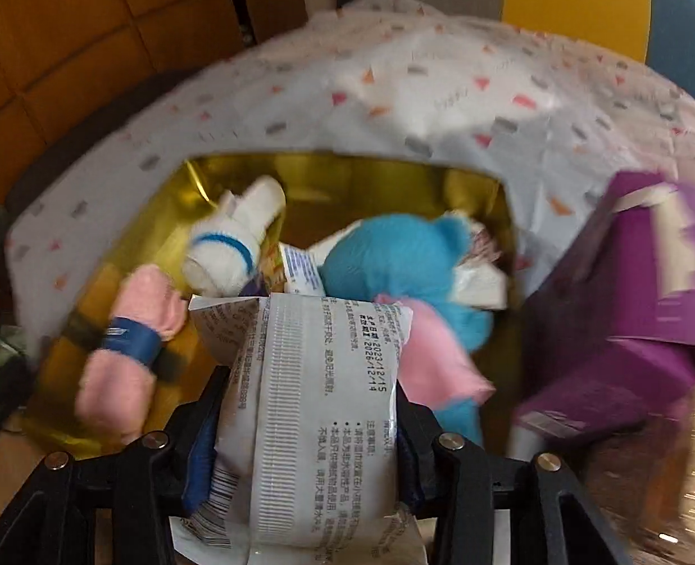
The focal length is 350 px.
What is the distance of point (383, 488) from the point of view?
3.06 inches

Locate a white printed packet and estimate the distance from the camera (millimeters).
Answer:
(315, 394), 89 millimeters

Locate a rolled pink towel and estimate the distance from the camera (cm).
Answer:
(130, 361), 18.4 cm

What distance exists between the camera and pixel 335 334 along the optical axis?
0.342 ft

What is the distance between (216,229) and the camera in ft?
0.72

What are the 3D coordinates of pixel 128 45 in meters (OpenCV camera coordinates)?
(-0.600, -0.690, 0.666)

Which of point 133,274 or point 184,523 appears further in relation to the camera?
point 133,274

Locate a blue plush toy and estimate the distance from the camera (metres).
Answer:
[399,254], 0.162 metres

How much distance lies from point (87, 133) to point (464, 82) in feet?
2.38

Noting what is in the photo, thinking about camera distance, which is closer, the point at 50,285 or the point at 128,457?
the point at 128,457

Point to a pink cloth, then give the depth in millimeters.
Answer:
(439, 361), 132 millimeters

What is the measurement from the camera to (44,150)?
545 millimetres

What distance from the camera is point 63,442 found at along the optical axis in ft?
0.55

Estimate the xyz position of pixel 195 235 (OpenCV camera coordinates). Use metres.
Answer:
(-0.103, -0.032, 0.218)

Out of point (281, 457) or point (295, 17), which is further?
point (295, 17)

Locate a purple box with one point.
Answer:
(635, 328)

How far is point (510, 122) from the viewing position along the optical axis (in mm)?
361

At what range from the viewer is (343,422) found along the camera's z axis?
0.09m

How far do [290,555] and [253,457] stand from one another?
0.109 feet

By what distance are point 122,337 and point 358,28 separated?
775 mm

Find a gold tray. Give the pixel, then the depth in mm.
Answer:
(338,186), 283 mm

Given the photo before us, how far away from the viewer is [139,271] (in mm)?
225
